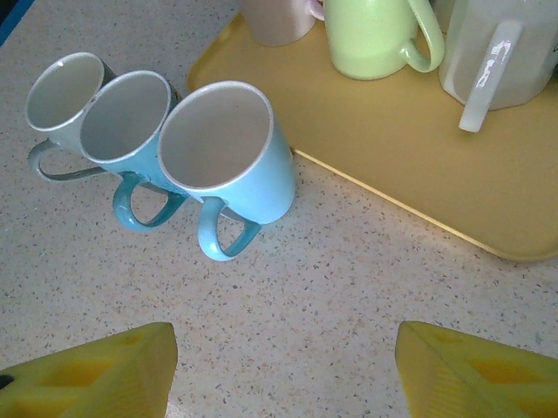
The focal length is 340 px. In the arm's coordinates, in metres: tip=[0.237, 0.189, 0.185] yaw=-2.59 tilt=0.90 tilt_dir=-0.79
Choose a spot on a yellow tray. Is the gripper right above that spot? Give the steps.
Yellow tray: at (386, 134)
Going straight down, the gripper lands at: (350, 352)
Offset right in the image ≈ 0.047 m
Offset up in the image ≈ 0.175 m
Image right, in the arm's axes = (cos(yaw), sin(yaw)) = (cos(-2.59), sin(-2.59)) = (-0.852, -0.524)
Image up, in the arm's axes = (-sin(yaw), cos(yaw)) = (0.524, -0.852)
Move = offset right * image right + offset up * image up = 0.047 * (-0.852, -0.524) + 0.175 * (0.524, -0.852) = (0.052, -0.174) m
Target = tip + move = (0.237, 0.189) + (0.052, -0.174) = (0.289, 0.015) m
Distance to move = sqrt(0.052^2 + (-0.174)^2) = 0.182 m
Lined up (within 0.02 m)? 0.182 >= 0.02, so no
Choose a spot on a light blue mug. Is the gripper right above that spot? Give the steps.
Light blue mug: at (225, 154)
Going straight down, the gripper lands at: (350, 352)
Offset right in the image ≈ -0.085 m
Offset up in the image ≈ 0.152 m
Image right, in the arm's axes = (cos(yaw), sin(yaw)) = (cos(-2.59), sin(-2.59)) = (-0.852, -0.524)
Image up, in the arm's axes = (-sin(yaw), cos(yaw)) = (0.524, -0.852)
Move = offset right * image right + offset up * image up = -0.085 * (-0.852, -0.524) + 0.152 * (0.524, -0.852) = (0.152, -0.085) m
Target = tip + move = (0.237, 0.189) + (0.152, -0.085) = (0.389, 0.104) m
Distance to move = sqrt(0.152^2 + (-0.085)^2) = 0.174 m
Lined up (within 0.02 m)? 0.174 >= 0.02, so no
